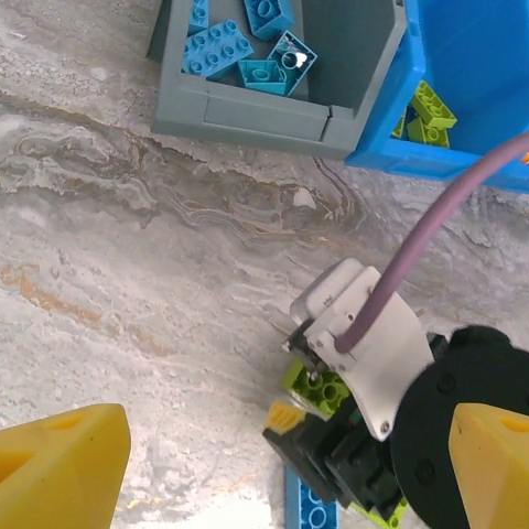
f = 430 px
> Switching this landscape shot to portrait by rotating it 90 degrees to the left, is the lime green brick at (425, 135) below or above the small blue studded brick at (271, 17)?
Above.
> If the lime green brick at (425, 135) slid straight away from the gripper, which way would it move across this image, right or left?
Right.
